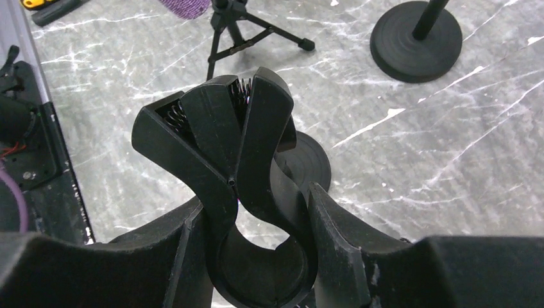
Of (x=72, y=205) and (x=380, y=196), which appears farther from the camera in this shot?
(x=72, y=205)

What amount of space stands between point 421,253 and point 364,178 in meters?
0.311

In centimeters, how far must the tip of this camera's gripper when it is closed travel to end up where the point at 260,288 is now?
5.0

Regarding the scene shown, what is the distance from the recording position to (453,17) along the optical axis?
34.6cm

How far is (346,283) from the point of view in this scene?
6.2cm

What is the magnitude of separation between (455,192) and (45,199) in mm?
530

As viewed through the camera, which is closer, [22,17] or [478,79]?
[478,79]

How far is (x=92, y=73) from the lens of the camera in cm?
41.5

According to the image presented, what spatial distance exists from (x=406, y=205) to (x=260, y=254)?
0.251m

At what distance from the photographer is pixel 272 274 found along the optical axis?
123 millimetres

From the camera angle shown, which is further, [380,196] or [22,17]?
[22,17]

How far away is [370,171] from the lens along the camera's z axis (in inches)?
13.25

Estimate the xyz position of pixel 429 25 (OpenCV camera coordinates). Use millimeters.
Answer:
(174, -144, 314)

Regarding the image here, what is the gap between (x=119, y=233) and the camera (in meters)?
0.361

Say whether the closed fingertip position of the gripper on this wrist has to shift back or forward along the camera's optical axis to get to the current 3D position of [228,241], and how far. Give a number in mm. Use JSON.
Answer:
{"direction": "back", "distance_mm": 33}

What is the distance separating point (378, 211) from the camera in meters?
0.326

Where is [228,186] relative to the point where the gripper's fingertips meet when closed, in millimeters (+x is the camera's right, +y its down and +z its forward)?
(-11, -7, -52)

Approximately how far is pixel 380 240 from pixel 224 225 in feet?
0.186

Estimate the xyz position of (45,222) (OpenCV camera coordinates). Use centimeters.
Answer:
(-31.4, 9.5, 37.3)

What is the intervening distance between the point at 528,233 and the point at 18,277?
0.415 metres

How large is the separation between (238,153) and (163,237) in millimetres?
35

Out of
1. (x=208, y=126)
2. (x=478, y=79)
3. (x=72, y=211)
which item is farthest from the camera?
(x=72, y=211)

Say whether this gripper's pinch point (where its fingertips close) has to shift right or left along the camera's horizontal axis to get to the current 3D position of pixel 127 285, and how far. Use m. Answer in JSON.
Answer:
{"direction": "left", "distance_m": 0.023}

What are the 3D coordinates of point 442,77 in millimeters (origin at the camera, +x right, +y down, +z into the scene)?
(209, -94, 348)

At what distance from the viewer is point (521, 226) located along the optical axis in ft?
0.998

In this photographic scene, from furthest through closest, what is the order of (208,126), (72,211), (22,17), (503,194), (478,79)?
1. (22,17)
2. (72,211)
3. (478,79)
4. (503,194)
5. (208,126)

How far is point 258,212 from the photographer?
0.101 metres
